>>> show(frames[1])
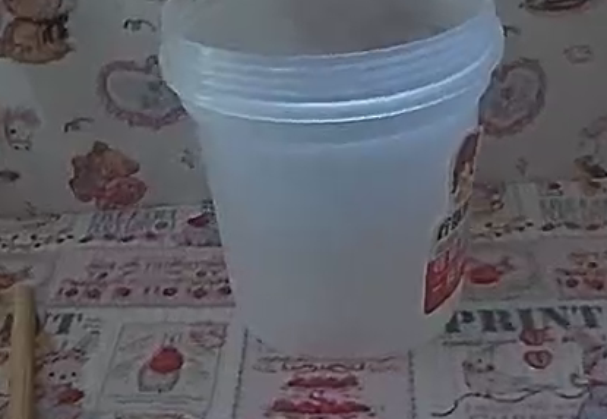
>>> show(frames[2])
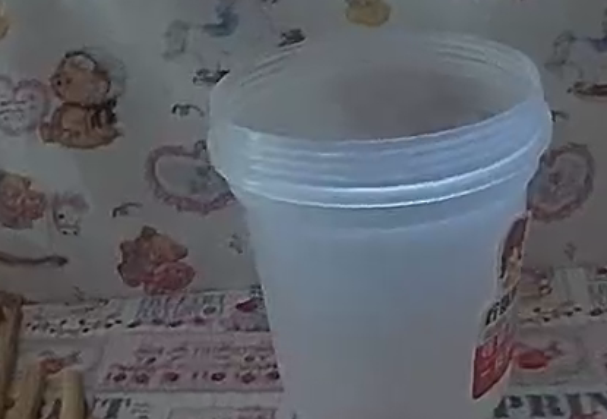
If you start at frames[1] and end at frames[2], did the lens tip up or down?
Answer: Up
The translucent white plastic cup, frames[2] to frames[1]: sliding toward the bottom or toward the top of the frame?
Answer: Toward the top
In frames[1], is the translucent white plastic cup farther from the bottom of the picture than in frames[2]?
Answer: Yes
